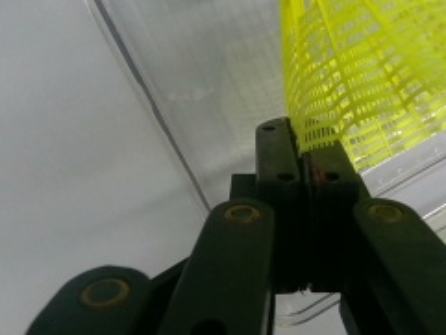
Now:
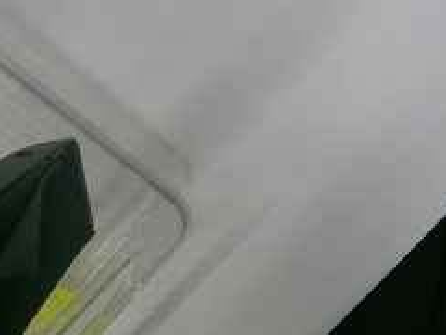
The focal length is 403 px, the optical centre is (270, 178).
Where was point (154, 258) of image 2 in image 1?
[438, 157]
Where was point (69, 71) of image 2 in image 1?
out of view
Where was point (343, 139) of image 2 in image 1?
out of view
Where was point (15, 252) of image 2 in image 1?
on the gripper
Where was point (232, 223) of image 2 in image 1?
out of view
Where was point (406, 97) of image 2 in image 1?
out of view
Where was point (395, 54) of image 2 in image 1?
out of view
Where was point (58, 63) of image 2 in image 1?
out of view
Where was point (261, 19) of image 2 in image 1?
out of view
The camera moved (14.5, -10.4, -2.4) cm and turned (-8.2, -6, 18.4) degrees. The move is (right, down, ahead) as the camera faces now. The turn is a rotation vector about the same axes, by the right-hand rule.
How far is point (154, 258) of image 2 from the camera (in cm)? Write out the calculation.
Same point in image 1: (438, 157)
Lens distortion: small
Corrected for the turn = (438, 157) rotated by (8.2, 6, -18.4) degrees = (469, 33)
Disparity in x = 469 - 154 = 315 px
Pixels from centre = 469 - 270 = 199 px
Depth = (focal length × move right - pixels from centre × move ahead) / disparity = (403 × 14.5 - 199 × (-2.4)) / 315 = (5843.5 - (-477.6)) / 315 = 6321.1 / 315 = 20.1 cm
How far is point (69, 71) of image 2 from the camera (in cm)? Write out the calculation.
Same point in image 1: out of view, so can't triangulate
Depth ≈ 17.3 cm
